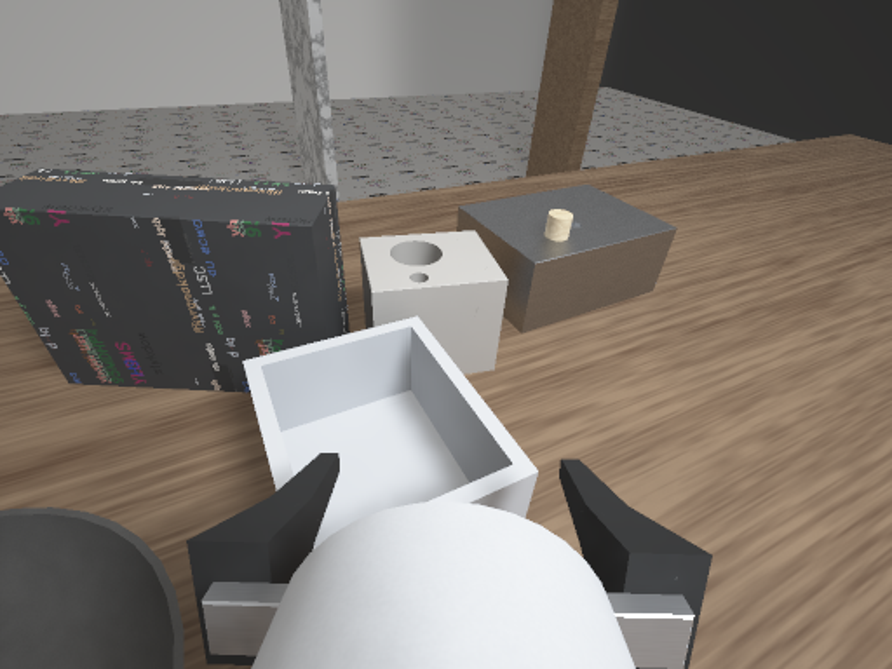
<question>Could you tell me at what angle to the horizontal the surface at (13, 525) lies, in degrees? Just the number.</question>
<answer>65</answer>
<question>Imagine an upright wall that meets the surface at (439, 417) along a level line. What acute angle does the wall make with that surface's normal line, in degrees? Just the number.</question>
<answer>89</answer>
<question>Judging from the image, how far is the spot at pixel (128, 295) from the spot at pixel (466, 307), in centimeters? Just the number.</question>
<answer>19.4</answer>
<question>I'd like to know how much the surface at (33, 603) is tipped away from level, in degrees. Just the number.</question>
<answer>36</answer>
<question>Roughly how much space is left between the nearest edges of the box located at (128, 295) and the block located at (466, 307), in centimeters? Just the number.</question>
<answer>1.3</answer>
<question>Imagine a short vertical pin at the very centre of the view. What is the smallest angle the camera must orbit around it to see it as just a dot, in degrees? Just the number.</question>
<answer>52</answer>
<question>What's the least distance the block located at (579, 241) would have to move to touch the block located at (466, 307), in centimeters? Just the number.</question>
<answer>2.7</answer>
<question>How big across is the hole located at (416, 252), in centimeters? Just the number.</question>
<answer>3.5</answer>
